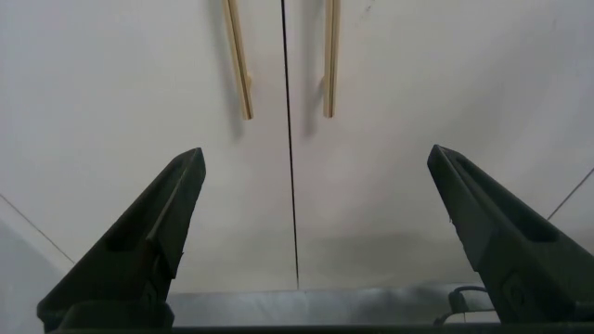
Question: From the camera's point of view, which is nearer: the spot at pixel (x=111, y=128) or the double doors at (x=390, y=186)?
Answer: the spot at pixel (x=111, y=128)

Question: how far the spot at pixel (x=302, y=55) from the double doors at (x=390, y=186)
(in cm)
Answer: roughly 21.6 centimeters

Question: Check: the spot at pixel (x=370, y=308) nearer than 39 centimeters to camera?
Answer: nope

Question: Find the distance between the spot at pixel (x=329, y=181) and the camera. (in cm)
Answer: roughly 38.5 centimeters

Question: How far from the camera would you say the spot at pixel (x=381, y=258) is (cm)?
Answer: roughly 54.2 centimeters

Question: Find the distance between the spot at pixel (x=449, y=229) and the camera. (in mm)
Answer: roughly 486 millimeters

